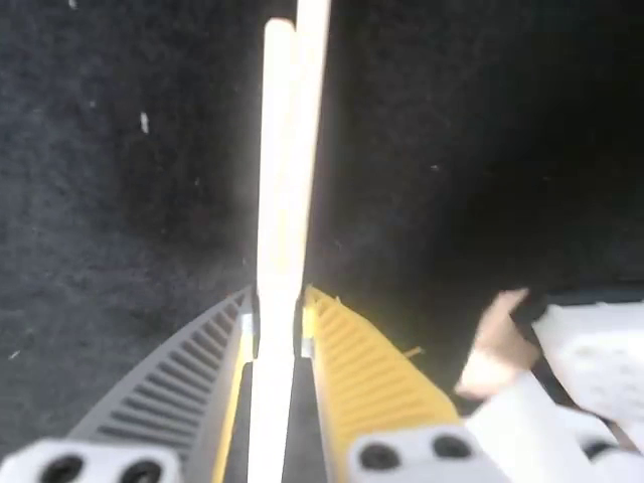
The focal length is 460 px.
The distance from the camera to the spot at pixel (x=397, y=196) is 13.2cm.
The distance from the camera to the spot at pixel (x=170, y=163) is 13.0cm.
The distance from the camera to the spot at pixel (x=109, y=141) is 12.7cm.
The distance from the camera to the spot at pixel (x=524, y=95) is 12.0cm.
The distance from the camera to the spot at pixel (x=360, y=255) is 14.0cm.
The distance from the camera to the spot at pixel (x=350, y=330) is 11.3cm.
